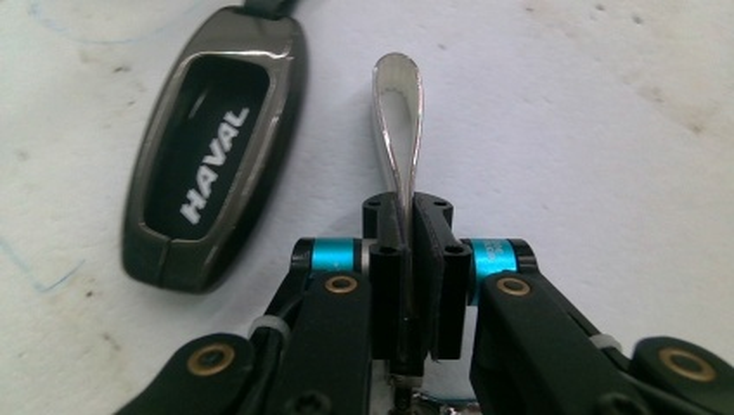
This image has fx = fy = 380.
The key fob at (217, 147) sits 0.109 meters from the camera.
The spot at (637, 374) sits 0.054 meters from the camera.
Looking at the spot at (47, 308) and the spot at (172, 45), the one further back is the spot at (172, 45).
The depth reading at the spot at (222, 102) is 0.112 meters.
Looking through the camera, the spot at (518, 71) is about 0.130 meters away.
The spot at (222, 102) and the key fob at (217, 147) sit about 0.014 meters from each other.
